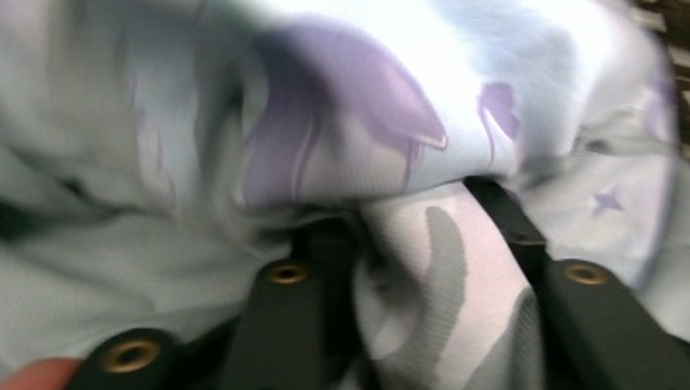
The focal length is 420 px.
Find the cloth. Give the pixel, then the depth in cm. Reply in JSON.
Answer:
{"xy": [422, 269], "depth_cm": 7.0}

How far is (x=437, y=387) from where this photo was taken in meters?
0.066

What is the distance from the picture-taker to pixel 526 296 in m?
0.071

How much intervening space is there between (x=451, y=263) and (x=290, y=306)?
2.8 cm

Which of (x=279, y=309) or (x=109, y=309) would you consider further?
(x=109, y=309)

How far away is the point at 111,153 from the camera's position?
96 millimetres

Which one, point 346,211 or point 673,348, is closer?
point 673,348

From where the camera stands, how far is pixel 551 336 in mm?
68

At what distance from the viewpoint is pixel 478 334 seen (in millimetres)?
66

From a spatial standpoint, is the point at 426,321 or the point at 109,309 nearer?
the point at 426,321

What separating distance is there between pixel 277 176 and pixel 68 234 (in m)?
0.057

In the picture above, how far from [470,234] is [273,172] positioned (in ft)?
0.128

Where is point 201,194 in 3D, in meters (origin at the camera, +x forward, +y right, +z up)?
(0.094, -0.031, 0.000)

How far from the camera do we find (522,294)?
0.071 metres

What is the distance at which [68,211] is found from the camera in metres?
0.103

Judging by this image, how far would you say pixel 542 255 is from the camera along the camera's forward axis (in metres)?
0.078

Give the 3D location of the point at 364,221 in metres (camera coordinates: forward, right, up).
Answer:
(0.080, 0.004, -0.005)

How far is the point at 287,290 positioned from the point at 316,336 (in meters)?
0.012
